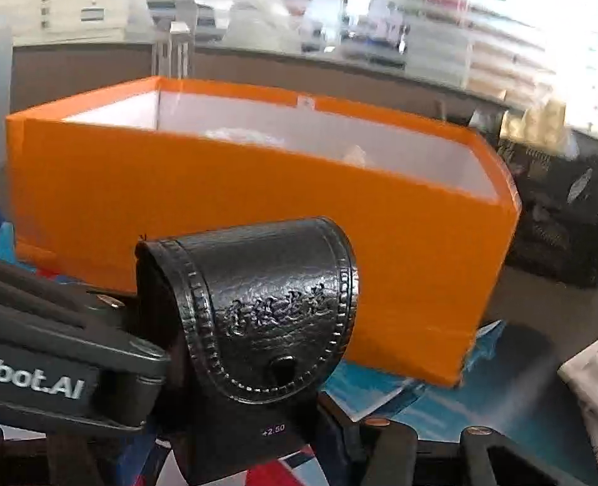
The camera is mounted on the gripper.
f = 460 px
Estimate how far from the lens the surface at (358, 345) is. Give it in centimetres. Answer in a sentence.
From the lens, the surface at (358, 345) is about 22.7 cm away.
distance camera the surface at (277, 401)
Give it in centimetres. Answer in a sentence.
Along the camera's viewing axis, the surface at (277, 401) is 9.8 cm out.
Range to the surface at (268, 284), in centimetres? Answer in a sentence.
In this image, the depth of the surface at (268, 284) is roughly 9.3 cm.
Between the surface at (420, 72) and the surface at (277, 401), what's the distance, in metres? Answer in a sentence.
From the surface at (420, 72) to the surface at (277, 401) it is 0.431 m.
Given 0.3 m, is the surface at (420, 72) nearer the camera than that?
No
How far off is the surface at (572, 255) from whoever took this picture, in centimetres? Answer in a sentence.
The range from the camera to the surface at (572, 255) is 37.5 cm.
